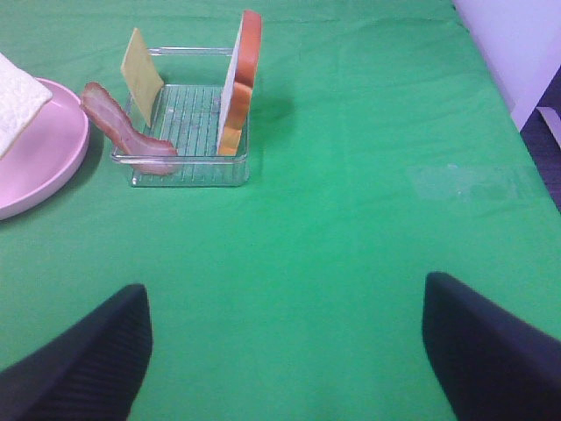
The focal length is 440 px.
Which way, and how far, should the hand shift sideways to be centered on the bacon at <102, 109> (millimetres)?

Left 164 mm

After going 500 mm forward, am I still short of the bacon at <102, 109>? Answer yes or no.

No

